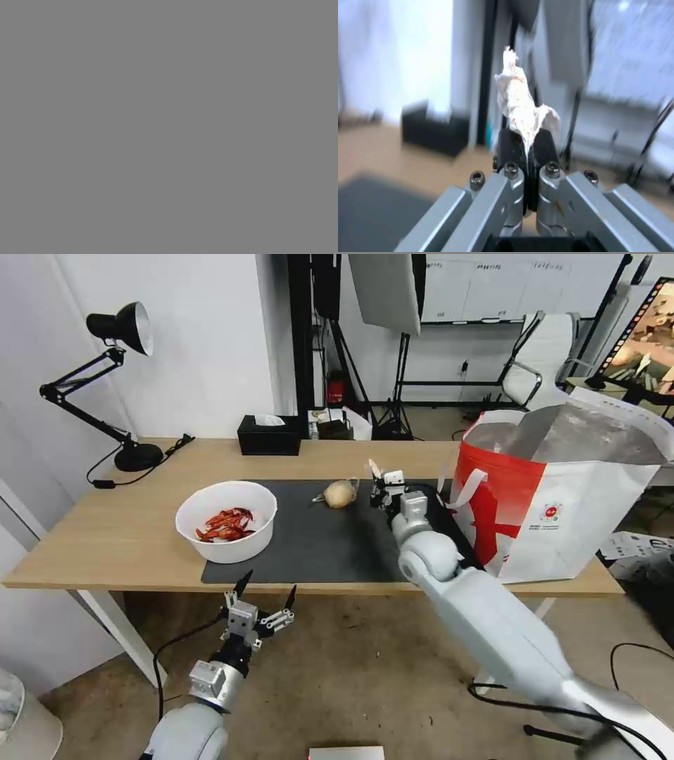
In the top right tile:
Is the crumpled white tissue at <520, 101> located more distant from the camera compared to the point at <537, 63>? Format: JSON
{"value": false}
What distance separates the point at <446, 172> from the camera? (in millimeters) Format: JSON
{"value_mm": 496}
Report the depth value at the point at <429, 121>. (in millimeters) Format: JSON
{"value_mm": 544}
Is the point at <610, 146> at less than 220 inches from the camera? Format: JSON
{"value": true}
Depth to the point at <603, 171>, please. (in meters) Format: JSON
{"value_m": 2.566}
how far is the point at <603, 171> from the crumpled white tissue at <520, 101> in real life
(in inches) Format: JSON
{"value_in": 113.7}
